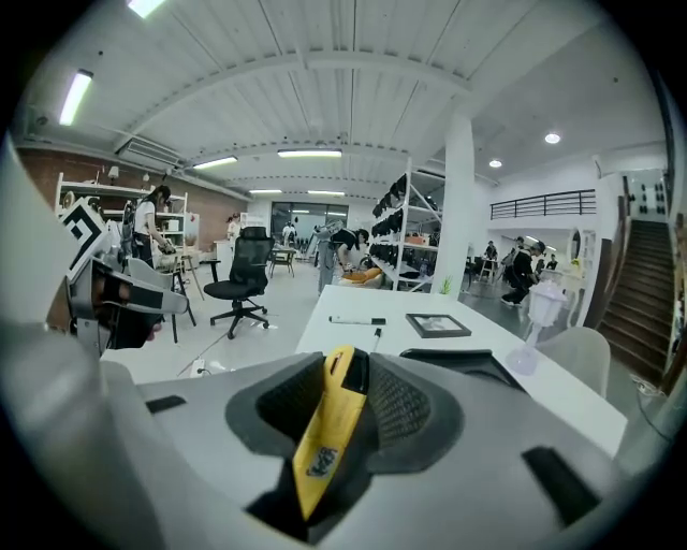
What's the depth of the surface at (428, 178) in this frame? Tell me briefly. It's 5.6 ft away.
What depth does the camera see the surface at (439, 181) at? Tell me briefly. Approximately 5.6 ft.
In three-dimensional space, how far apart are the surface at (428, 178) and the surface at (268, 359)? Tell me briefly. Straight line: 8.5 ft.
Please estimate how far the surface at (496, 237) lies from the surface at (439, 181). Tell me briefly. Just about 19.2 ft.
